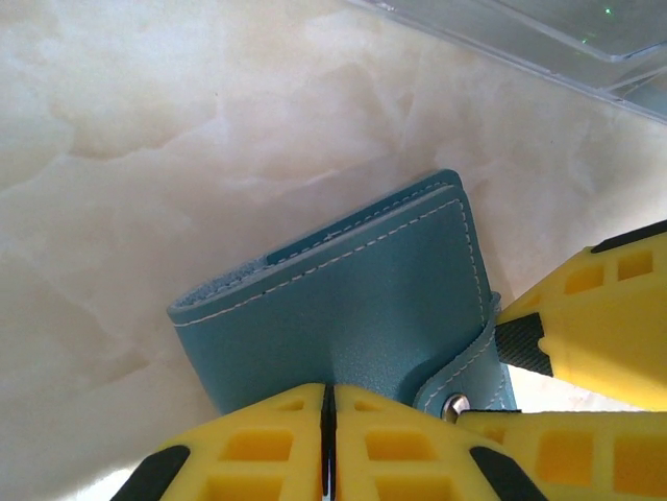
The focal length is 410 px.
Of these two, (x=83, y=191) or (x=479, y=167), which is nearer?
(x=83, y=191)

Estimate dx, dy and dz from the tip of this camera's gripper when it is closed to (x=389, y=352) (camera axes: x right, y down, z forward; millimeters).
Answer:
(14, -11, 3)

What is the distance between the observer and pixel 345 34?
9.6 cm

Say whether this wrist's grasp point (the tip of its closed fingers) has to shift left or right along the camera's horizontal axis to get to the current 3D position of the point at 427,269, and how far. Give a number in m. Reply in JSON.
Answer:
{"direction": "right", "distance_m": 0.024}

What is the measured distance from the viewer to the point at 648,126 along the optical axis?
15.2 centimetres

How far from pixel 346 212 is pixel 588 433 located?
0.219ft

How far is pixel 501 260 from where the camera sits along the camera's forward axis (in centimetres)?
12.9

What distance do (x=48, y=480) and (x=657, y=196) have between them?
216 mm

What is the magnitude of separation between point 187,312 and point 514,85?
0.364 ft

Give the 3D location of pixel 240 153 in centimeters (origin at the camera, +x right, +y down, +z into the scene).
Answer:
(-1.9, -2.2, 9.0)

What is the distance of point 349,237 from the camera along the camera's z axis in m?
0.09

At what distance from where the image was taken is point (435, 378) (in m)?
0.10

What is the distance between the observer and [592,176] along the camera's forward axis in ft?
0.47

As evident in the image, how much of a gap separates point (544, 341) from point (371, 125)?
76mm

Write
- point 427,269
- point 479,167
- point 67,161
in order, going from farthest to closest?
1. point 479,167
2. point 427,269
3. point 67,161

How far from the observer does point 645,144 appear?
15.3cm

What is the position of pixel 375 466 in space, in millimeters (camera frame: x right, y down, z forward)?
(7, 31, 59)

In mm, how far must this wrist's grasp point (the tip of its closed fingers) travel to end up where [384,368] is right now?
15

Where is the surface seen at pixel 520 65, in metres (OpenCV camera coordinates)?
(0.057, -0.056, 0.120)

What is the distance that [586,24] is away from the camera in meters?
0.10

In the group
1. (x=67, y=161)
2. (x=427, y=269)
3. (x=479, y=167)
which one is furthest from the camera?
(x=479, y=167)

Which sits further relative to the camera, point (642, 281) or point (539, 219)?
point (539, 219)

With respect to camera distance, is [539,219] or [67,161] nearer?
[67,161]

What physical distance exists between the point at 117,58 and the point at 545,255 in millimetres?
134

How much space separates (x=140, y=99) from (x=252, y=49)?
2.6cm

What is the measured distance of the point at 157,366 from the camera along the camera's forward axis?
8.9cm

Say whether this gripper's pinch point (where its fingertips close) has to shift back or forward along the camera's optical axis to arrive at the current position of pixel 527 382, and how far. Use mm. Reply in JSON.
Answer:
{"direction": "forward", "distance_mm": 50}
